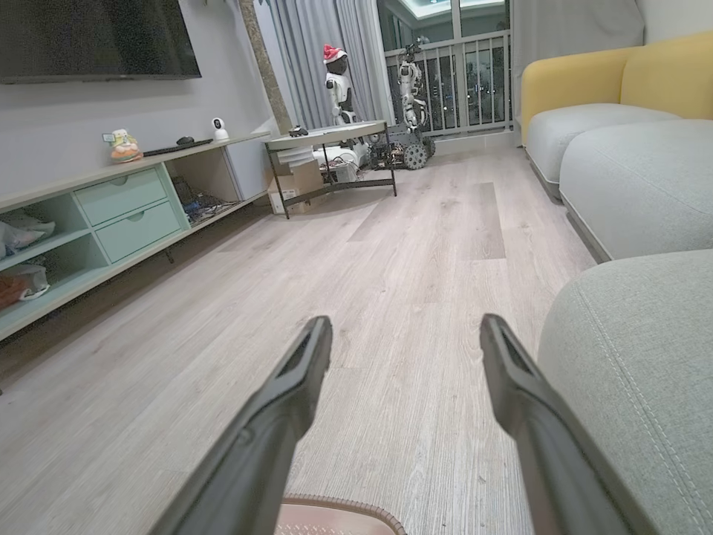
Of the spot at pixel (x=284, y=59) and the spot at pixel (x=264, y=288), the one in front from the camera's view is the spot at pixel (x=264, y=288).
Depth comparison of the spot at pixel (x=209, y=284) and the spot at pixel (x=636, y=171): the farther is the spot at pixel (x=209, y=284).
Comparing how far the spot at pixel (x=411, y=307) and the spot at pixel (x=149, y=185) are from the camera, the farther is the spot at pixel (x=149, y=185).
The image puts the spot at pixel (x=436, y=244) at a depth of 1.6 metres.
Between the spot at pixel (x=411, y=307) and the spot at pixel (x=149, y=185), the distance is 1.3 metres.
